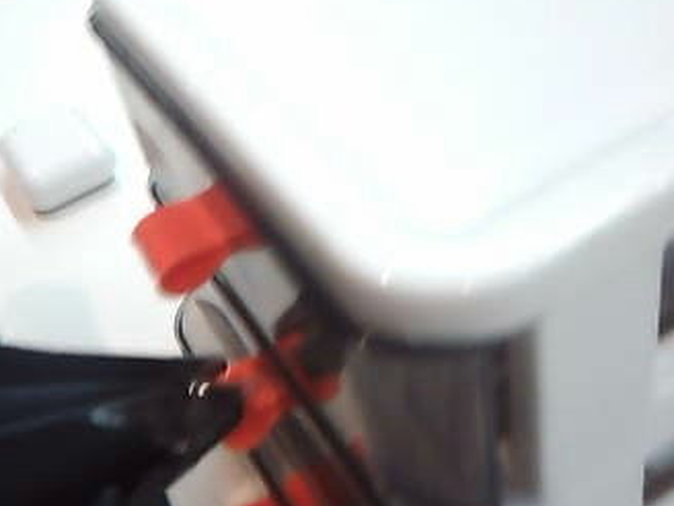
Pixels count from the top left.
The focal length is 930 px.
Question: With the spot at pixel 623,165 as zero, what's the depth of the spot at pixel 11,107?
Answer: about 0.325 meters

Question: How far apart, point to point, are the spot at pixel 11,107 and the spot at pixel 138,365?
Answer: about 0.305 meters

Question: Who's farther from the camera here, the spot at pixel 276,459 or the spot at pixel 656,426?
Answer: the spot at pixel 276,459

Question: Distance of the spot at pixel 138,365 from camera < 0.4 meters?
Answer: yes

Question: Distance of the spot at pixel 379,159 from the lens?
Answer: about 0.137 meters

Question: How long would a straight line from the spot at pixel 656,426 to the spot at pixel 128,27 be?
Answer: about 0.117 meters

